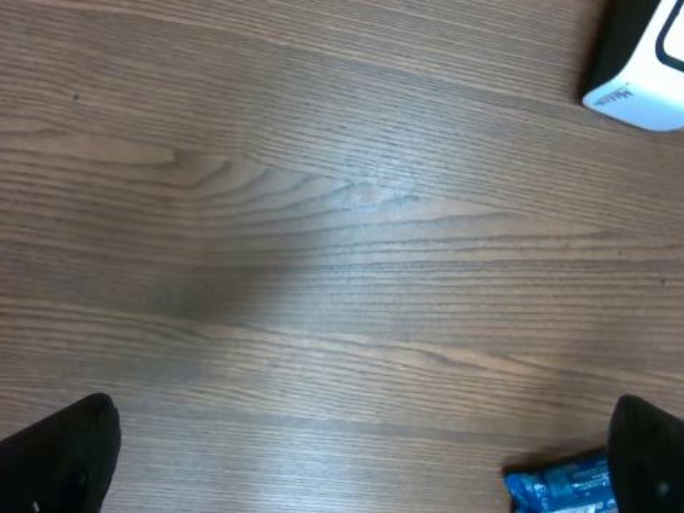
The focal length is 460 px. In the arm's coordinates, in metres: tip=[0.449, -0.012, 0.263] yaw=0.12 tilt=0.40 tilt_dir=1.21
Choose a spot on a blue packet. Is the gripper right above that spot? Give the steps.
Blue packet: pixel (569, 489)
Where the gripper would land: (289, 266)
Offset right in the image ≈ 0.242 m
Offset up in the image ≈ -0.199 m
Image right, in the arm's axes = (cos(yaw), sin(yaw)) = (cos(0.12), sin(0.12)) = (0.993, 0.120)
Image up, in the arm's axes = (-sin(yaw), cos(yaw)) = (-0.120, 0.993)
Move = offset right · image right + offset up · image up = 0.242 · (0.993, 0.120) + (-0.199) · (-0.120, 0.993) = (0.264, -0.169) m
New position = tip + move = (0.449, -0.012) + (0.264, -0.169) = (0.713, -0.181) m
Distance to move = √(0.264² + (-0.169)²) = 0.313 m
Lined up (within 0.02 m)? 0.313 ≥ 0.02, so no
